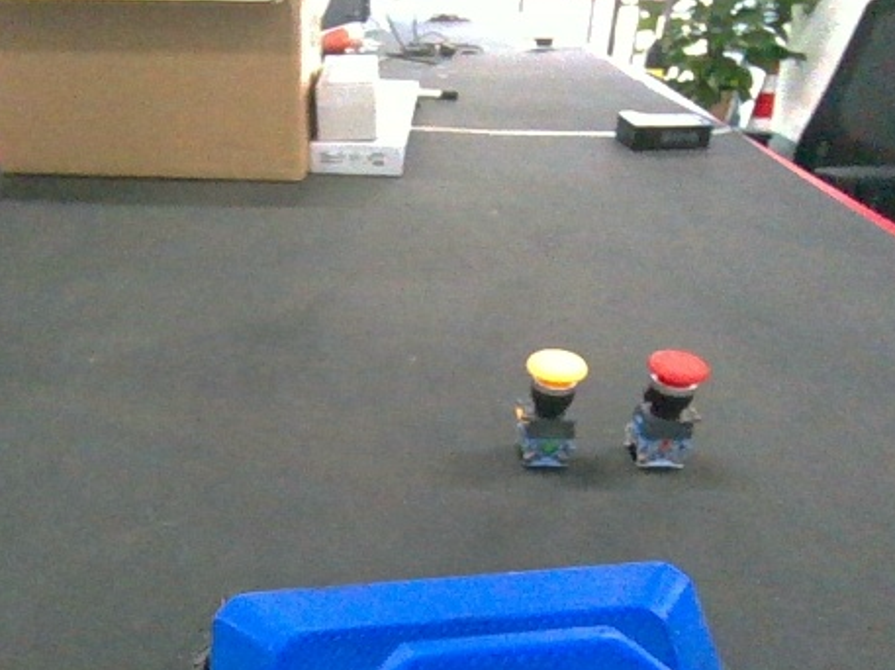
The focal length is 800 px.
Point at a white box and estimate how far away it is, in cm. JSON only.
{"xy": [351, 75], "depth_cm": 119.9}
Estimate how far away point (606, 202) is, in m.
1.102
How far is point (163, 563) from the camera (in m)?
0.489
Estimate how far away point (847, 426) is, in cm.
62.2
